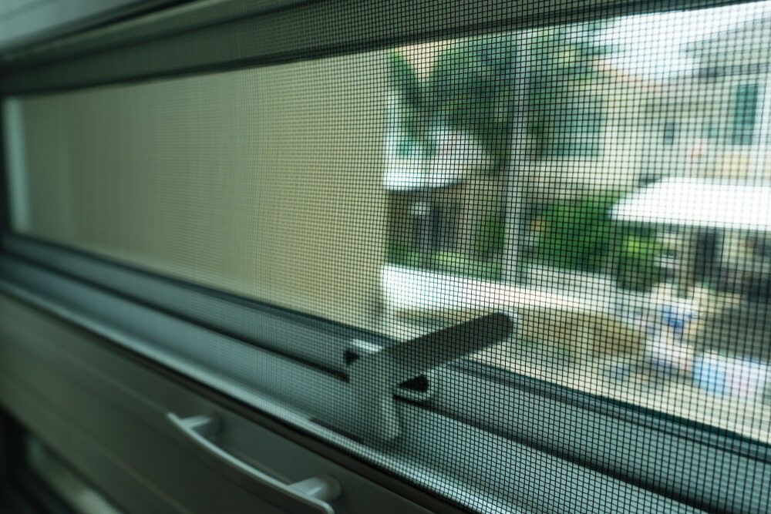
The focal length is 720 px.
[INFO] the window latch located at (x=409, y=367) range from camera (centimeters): 38.6
